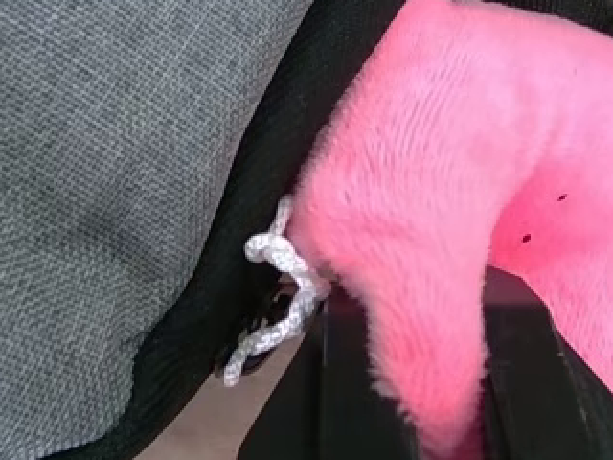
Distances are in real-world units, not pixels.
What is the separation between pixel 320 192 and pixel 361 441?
0.033 meters

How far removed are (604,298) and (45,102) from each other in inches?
2.83

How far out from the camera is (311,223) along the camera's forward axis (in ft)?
0.280

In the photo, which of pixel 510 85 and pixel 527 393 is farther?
pixel 510 85

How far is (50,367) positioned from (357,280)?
0.033 metres

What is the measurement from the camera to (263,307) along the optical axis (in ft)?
0.301

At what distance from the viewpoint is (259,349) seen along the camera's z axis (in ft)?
0.309

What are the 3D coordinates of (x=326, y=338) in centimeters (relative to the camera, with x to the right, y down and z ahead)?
(0.2, 1.0, 7.2)

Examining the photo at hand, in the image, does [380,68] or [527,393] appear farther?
[380,68]

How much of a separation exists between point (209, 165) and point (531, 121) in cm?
4.1

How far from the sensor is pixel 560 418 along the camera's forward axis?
0.063 metres

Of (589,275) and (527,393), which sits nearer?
(527,393)

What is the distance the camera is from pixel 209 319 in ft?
0.286

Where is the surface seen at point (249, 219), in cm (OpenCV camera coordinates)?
(-0.6, -0.1, 8.6)

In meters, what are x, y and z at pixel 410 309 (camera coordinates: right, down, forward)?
(0.010, 0.007, 0.070)

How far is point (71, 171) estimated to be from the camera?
7.9 centimetres

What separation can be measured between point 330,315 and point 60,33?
0.039 meters

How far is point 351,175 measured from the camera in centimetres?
8.6

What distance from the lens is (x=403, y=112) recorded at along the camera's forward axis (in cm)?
8.9

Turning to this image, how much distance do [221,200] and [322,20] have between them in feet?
0.081

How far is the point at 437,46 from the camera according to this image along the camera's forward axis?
0.308ft
